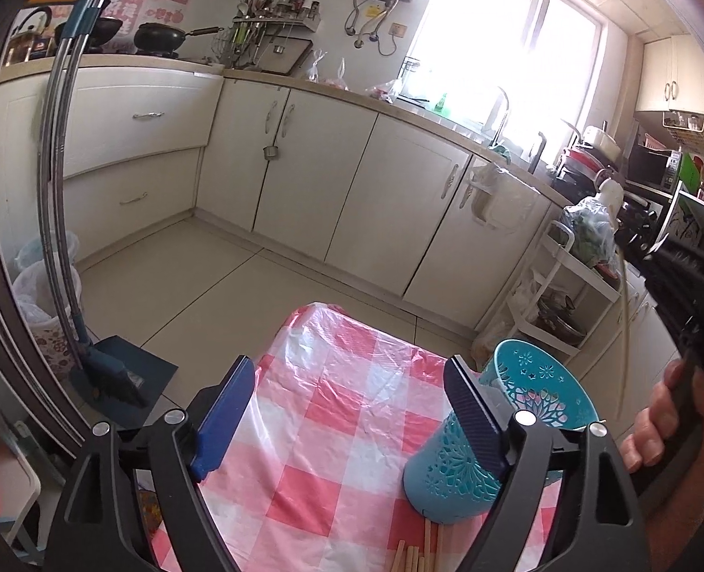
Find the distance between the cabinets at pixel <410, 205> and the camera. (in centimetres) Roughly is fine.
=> The camera is 101cm from the cabinets at pixel <410, 205>.
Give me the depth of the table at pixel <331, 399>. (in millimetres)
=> Estimated at 286mm.
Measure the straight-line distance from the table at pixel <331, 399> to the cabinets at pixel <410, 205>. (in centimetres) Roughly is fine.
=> 87cm or so.
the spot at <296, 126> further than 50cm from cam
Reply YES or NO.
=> YES
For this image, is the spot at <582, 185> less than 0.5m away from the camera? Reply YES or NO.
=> NO
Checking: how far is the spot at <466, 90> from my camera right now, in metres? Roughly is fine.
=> I'd estimate 1.19m.
